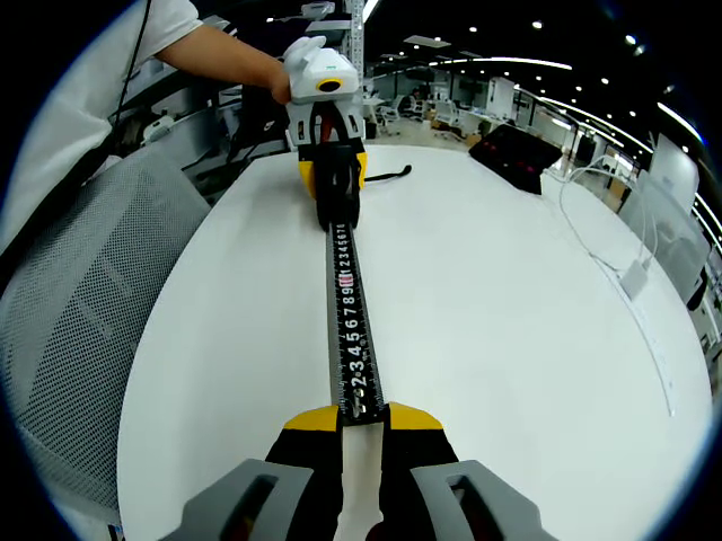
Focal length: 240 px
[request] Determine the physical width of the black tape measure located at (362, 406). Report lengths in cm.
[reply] 2.5 cm
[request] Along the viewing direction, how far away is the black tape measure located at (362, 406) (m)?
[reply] 0.115 m
